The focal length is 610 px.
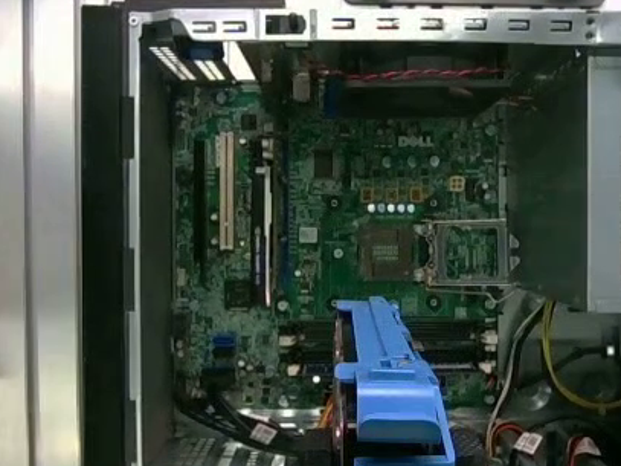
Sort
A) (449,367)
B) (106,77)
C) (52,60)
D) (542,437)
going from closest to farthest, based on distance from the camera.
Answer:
(106,77)
(542,437)
(449,367)
(52,60)

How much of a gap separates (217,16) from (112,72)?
5.9cm

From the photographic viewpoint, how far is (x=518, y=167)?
43.1cm

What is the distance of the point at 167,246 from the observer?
1.436 feet

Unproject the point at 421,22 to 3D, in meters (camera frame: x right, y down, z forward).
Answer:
(0.055, -0.105, 0.296)

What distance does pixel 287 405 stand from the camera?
0.46 metres

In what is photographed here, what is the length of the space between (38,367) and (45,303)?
0.165 ft

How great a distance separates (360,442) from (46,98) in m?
0.44

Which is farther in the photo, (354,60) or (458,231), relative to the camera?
(458,231)

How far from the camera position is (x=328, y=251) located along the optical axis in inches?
17.95

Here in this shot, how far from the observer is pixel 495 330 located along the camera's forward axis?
0.44m

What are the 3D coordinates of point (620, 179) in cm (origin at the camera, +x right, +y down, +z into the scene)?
(16.4, -2.8, 30.9)

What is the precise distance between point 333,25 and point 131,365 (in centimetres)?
19.7

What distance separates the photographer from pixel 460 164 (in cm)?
45.0

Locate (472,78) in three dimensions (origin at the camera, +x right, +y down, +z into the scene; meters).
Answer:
(0.084, -0.080, 0.309)

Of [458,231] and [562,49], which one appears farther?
[458,231]

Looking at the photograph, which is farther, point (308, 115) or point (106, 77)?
point (308, 115)

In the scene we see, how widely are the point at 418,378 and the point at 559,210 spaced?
9.48 inches

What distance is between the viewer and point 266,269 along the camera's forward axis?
15.20 inches

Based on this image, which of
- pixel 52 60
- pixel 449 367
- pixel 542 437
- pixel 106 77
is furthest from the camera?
pixel 52 60

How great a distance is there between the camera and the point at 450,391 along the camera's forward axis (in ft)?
1.49

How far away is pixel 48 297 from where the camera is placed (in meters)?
0.48

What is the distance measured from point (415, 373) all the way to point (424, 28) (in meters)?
0.20
